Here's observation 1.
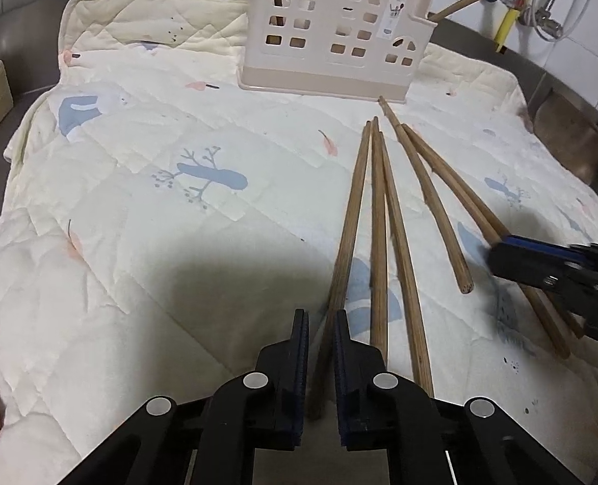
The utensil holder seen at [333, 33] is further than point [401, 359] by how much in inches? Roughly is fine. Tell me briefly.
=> 4 inches behind.
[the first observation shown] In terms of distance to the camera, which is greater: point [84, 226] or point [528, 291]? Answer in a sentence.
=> It would be point [528, 291].
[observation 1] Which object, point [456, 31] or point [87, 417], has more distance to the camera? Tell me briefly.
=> Point [456, 31].
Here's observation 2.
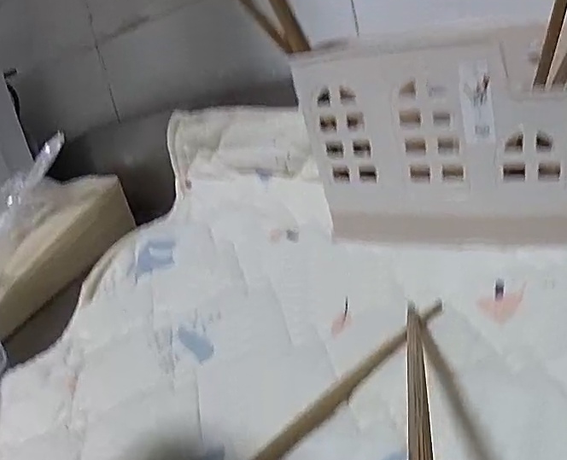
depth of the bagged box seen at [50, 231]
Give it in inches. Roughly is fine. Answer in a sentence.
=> It's about 21 inches away.
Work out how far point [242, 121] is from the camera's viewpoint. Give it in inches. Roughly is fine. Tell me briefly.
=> Close to 20 inches.
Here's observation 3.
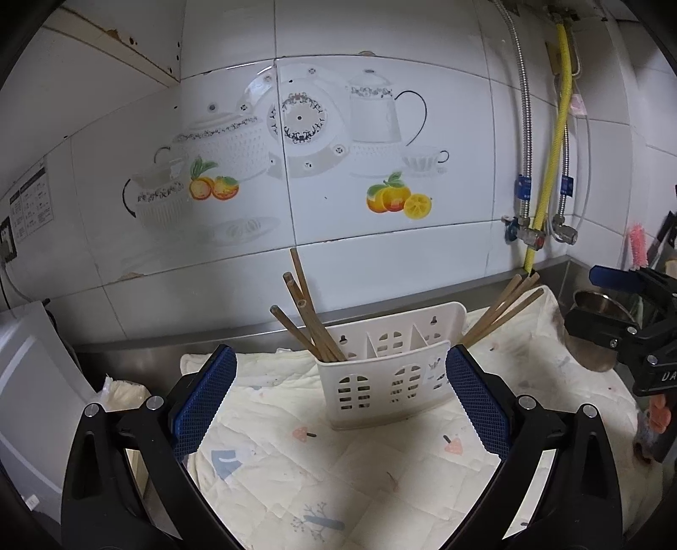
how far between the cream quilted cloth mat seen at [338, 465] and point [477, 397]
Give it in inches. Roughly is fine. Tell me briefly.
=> Around 11 inches.
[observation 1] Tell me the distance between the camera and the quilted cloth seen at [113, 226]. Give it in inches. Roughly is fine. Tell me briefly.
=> Somewhere near 6 inches.
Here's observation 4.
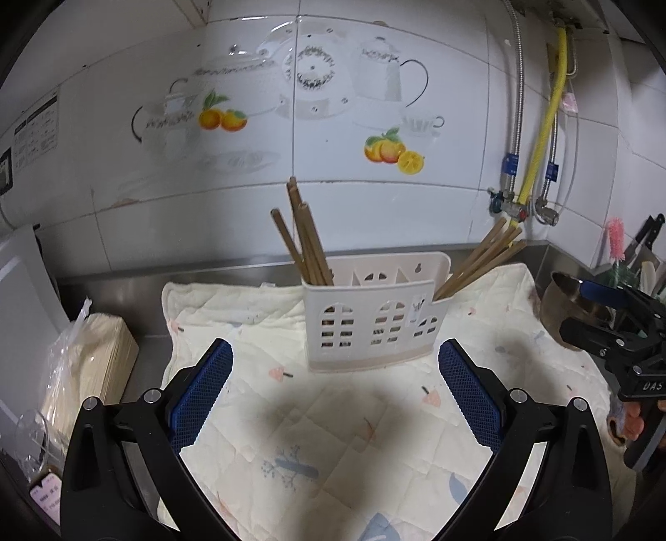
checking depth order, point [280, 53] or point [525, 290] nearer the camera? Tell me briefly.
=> Going with point [280, 53].
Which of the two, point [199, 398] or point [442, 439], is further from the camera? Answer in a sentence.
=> Point [442, 439] is more distant.
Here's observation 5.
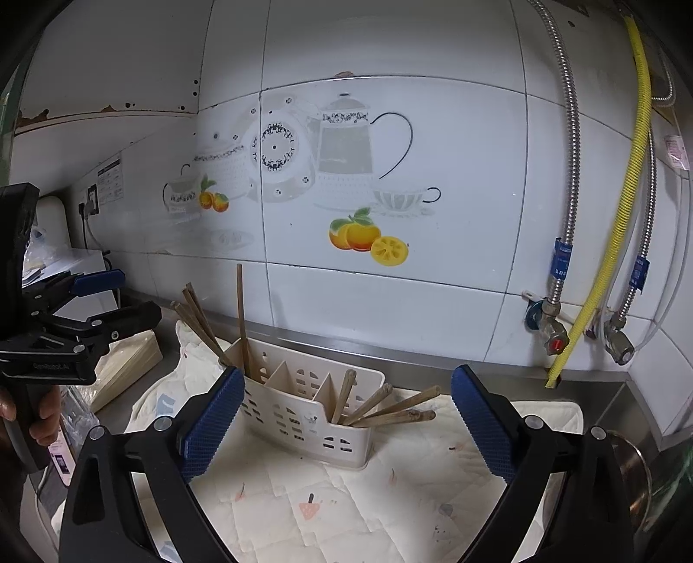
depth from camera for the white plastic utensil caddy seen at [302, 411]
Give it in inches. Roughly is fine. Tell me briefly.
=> Around 10 inches.
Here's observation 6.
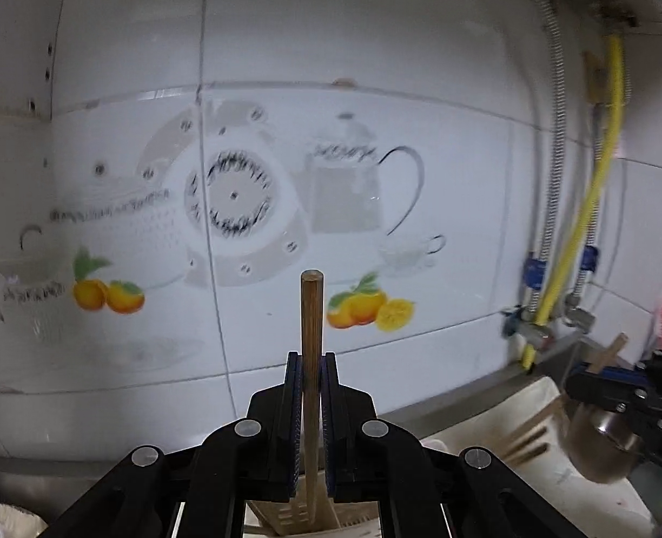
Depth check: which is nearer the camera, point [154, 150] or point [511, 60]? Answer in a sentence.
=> Point [154, 150] is closer to the camera.
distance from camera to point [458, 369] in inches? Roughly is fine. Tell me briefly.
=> Looks like 17 inches.
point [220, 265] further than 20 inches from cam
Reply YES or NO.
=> NO
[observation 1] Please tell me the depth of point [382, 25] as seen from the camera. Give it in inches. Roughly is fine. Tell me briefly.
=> Close to 9 inches.
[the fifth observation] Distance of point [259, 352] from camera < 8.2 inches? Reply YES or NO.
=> NO
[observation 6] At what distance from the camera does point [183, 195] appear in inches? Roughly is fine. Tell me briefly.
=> 9 inches from the camera.
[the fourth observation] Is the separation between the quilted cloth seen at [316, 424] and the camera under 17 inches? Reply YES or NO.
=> YES
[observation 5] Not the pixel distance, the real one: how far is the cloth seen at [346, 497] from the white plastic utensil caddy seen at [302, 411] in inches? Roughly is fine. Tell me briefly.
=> Roughly 6 inches in a straight line.
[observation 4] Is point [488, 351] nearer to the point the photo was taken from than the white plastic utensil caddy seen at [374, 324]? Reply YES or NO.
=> NO
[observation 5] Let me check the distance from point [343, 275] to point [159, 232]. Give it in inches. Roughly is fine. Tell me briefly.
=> Approximately 15 inches.
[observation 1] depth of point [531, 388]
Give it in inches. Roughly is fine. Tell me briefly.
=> 5 inches from the camera.
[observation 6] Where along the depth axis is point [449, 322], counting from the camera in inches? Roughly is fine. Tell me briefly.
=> 15 inches from the camera.
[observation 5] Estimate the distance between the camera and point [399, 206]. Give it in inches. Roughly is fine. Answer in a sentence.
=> Its depth is about 11 inches.
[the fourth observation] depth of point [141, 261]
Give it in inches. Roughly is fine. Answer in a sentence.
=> It's roughly 13 inches from the lens.
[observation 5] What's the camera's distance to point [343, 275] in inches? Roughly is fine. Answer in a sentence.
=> The depth is 14 inches.
